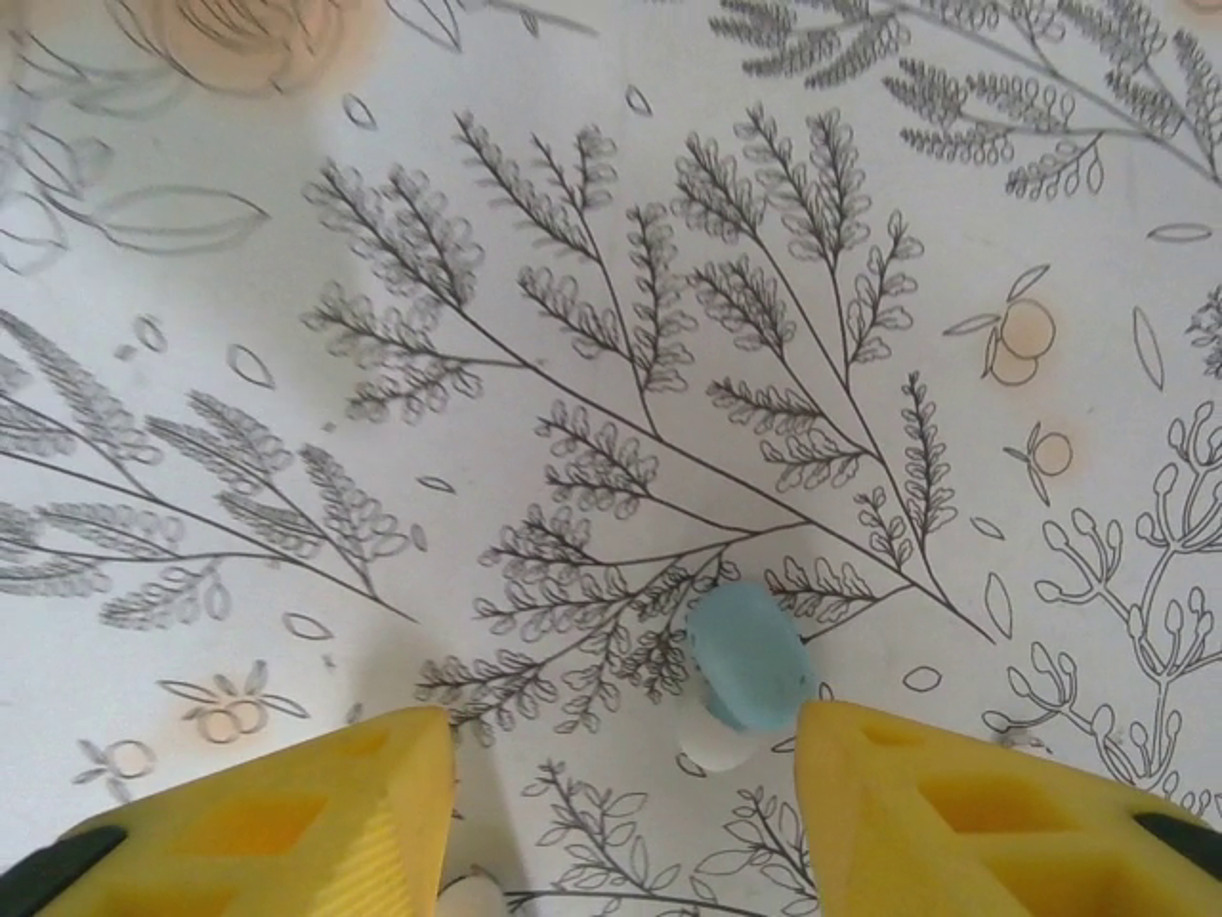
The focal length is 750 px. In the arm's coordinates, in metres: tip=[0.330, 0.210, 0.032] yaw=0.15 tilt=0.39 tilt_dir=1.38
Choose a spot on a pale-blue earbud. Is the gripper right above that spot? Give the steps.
Pale-blue earbud: pixel (745, 660)
Going straight down, the gripper lands at: (607, 685)
Offset right in the image: about 0.021 m
Offset up in the image: about 0.004 m
Image right, in the arm's axes = (cos(yaw), sin(yaw)) = (cos(0.15), sin(0.15)) = (0.989, 0.149)
Image up, in the arm's axes = (-sin(yaw), cos(yaw)) = (-0.149, 0.989)
Move = offset right * image right + offset up * image up = 0.021 * (0.989, 0.149) + 0.004 * (-0.149, 0.989) = (0.020, 0.007) m
Target = tip + move = (0.330, 0.210) + (0.020, 0.007) = (0.350, 0.217) m
Length of the move = sqrt(0.020^2 + 0.007^2) = 0.021 m
Lined up (within 0.02 m)? 0.021 >= 0.02, so no
